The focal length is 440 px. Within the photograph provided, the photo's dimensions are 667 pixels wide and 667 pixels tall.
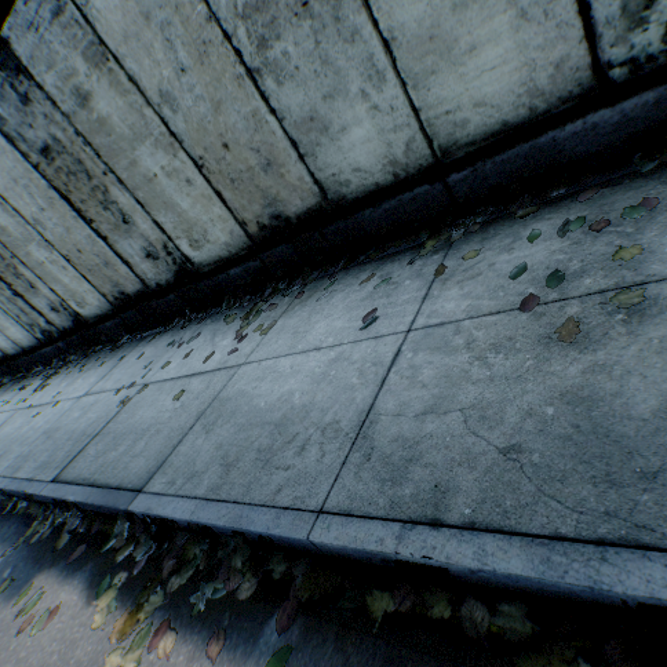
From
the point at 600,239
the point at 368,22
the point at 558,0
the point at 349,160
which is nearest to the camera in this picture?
the point at 600,239

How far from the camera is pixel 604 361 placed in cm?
180

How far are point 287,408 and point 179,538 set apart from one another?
106 centimetres

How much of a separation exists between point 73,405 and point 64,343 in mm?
3673

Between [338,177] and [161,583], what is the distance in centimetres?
348

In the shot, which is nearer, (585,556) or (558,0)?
(585,556)

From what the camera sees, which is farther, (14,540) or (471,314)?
(14,540)

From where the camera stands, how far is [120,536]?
3.36 meters

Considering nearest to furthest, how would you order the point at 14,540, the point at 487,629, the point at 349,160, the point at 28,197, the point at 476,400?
the point at 487,629
the point at 476,400
the point at 349,160
the point at 14,540
the point at 28,197

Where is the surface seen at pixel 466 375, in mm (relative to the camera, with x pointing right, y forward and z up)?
(701, 2241, -223)

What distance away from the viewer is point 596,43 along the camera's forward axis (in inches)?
107

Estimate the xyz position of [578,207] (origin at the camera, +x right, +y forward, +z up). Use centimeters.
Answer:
(168, 293, 86)

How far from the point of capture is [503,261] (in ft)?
9.62

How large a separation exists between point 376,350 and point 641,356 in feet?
5.19

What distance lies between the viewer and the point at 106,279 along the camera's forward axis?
23.6 feet

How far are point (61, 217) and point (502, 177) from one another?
5987 mm

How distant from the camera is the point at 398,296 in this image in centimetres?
341

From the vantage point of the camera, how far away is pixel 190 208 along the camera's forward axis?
5324mm

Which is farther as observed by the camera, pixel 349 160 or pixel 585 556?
pixel 349 160

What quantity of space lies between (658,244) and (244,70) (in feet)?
11.3

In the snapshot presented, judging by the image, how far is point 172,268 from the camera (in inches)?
246

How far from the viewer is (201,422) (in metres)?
3.65

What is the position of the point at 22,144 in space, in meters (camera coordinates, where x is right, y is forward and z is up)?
(-3.75, 5.88, 2.29)
